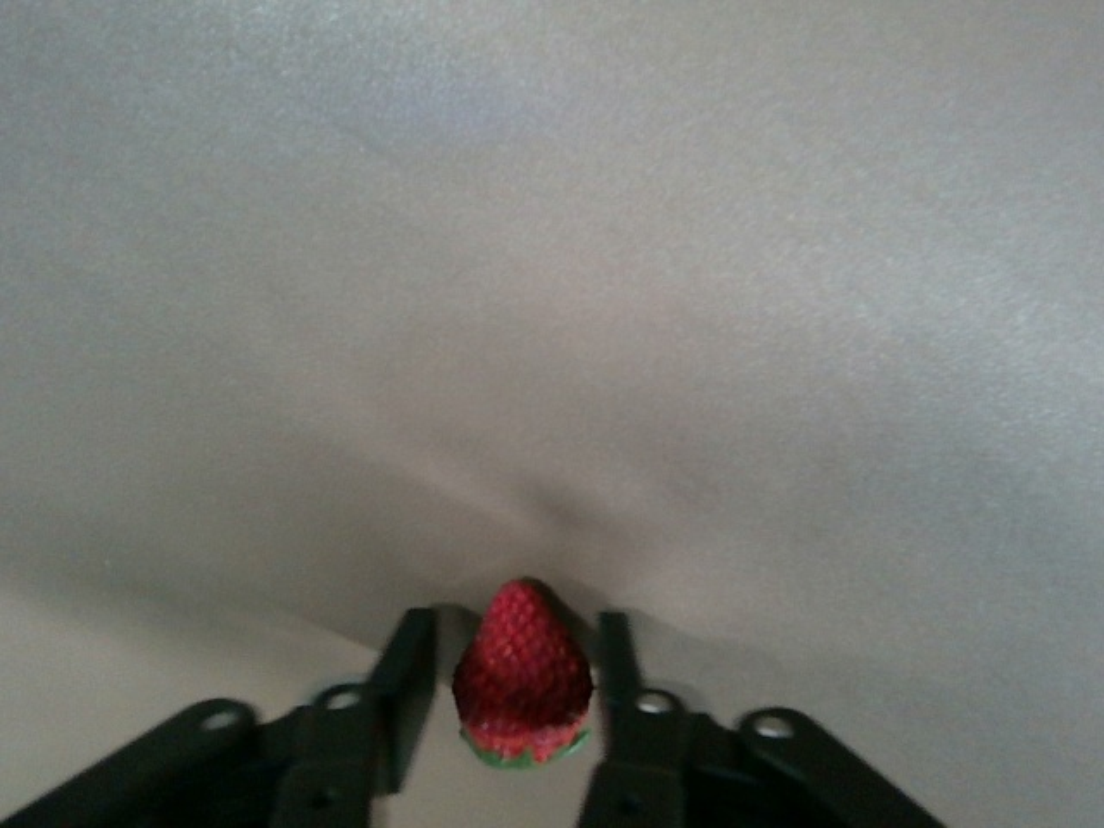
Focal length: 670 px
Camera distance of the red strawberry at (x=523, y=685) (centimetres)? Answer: 13.7 cm
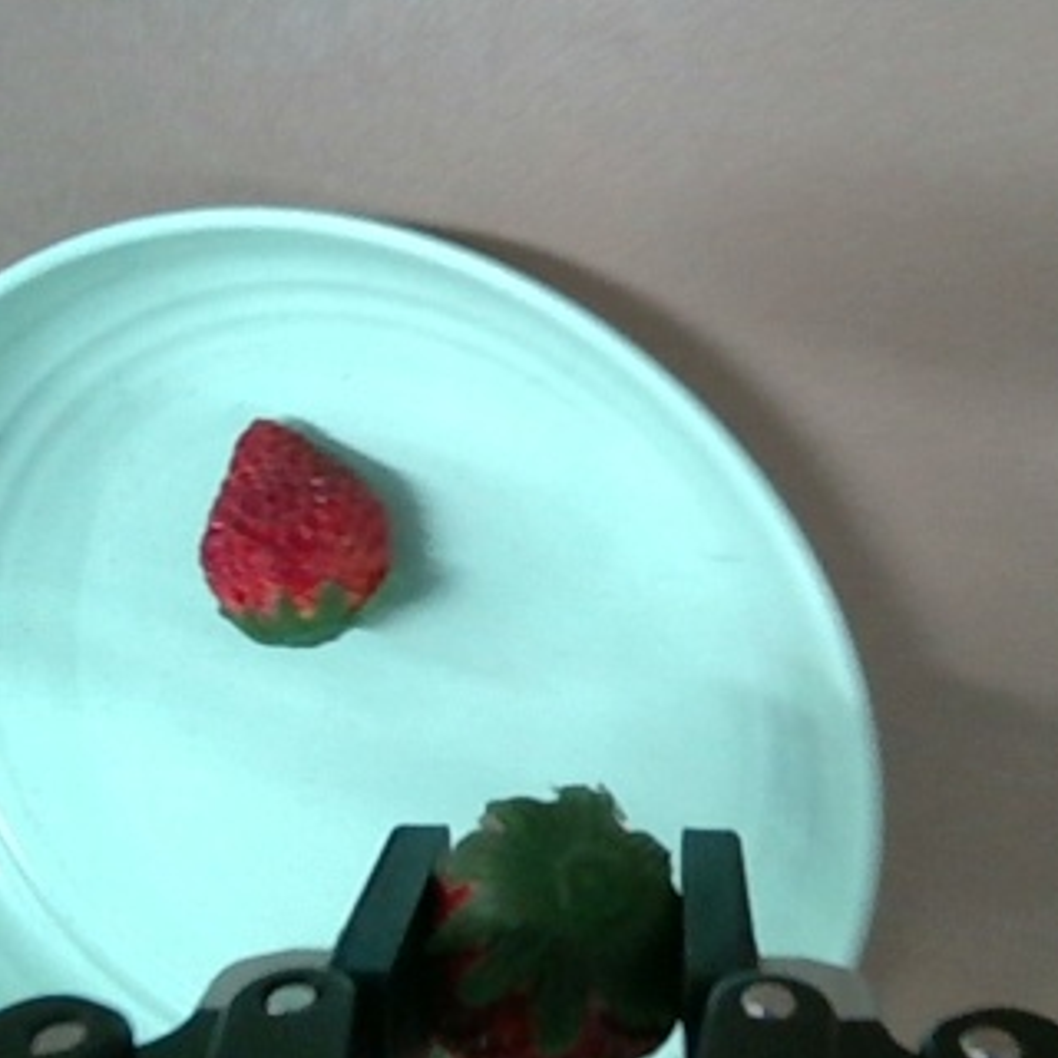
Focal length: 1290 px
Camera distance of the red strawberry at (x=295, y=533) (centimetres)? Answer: 20.9 cm
